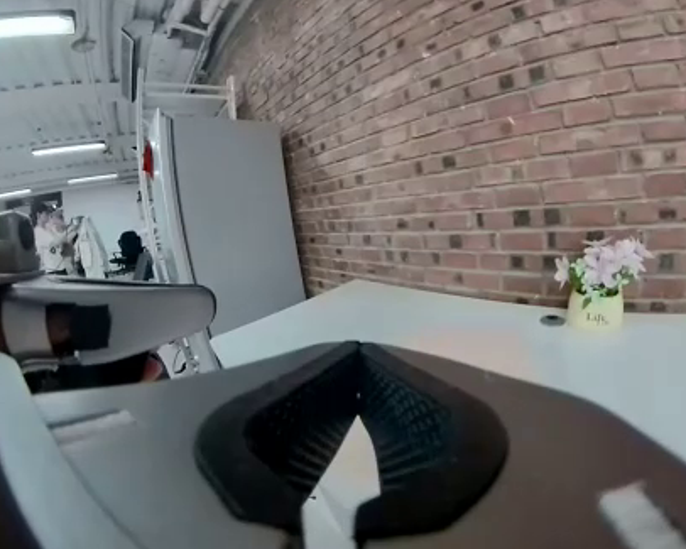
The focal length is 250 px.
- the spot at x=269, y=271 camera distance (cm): 113
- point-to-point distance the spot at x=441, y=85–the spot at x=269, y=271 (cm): 98
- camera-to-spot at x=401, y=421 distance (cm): 8
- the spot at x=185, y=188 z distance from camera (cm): 83
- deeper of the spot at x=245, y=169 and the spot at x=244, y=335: spot at x=245, y=169
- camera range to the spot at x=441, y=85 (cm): 55
